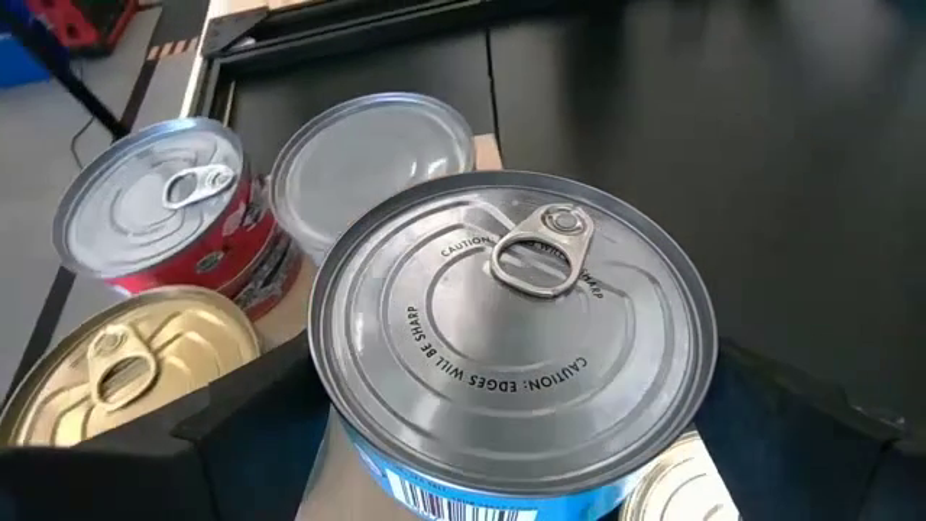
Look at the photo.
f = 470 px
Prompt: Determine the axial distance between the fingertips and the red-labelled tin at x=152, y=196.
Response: 0.105m

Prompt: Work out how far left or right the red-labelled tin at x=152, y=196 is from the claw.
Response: 0.149m left

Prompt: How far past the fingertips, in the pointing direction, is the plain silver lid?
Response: 0.106m

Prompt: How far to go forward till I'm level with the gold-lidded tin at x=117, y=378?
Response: 0.042m

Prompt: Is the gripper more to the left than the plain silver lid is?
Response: no

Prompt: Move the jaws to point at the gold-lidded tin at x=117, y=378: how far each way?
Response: 0.132m left, 0.037m down

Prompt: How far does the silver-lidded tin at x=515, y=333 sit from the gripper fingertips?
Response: 0.019m

